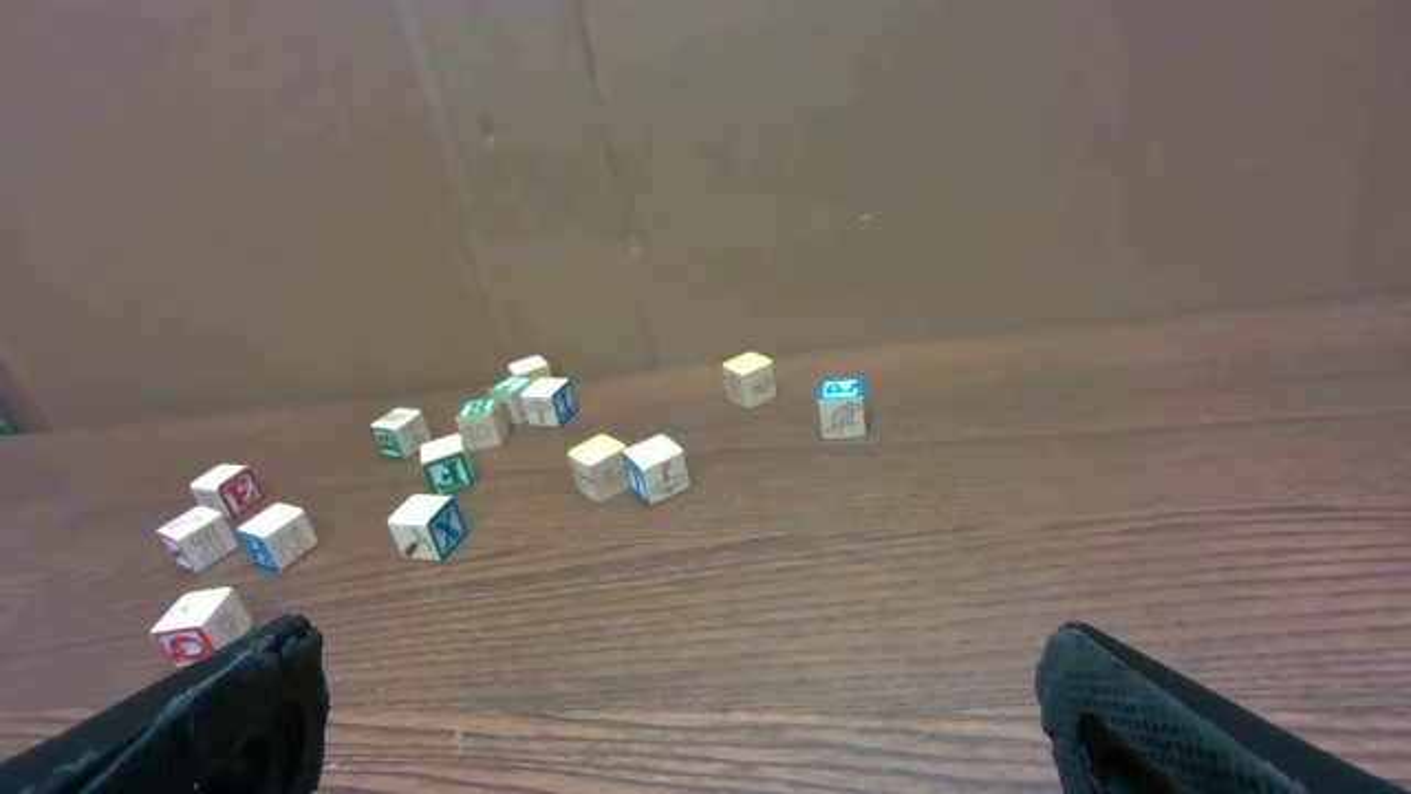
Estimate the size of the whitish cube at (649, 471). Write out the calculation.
Physical size ≈ 3.8 cm
Edges: (629, 480), (684, 458)
Size in the image = sqrt((684 - 629)^2 + (480 - 458)^2) = 59 px
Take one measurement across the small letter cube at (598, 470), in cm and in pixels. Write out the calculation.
Physical size ≈ 4.2 cm
Edges: (594, 438), (602, 501)
Size in the image = sqrt((602 - 594)^2 + (501 - 438)^2) = 64 px
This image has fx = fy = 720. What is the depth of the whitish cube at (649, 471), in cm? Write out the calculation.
Distance from the camera = focal length * physical size / size in the image = 720 * 3.8 / 59 = 46.4 cm
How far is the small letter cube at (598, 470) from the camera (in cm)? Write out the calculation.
Distance from the camera = focal length * physical size / size in the image = 720 * 4.2 / 64 = 47.2 cm
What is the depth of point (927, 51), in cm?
51.1
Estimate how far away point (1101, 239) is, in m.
0.55
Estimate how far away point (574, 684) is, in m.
0.33
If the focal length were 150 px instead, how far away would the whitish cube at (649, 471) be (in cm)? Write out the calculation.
Distance from the camera = focal length * physical size / size in the image = 150 * 3.8 / 59 = 9.7 cm
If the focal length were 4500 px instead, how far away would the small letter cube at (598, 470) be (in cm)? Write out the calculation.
Distance from the camera = focal length * physical size / size in the image = 4500 * 4.2 / 64 = 295.3 cm
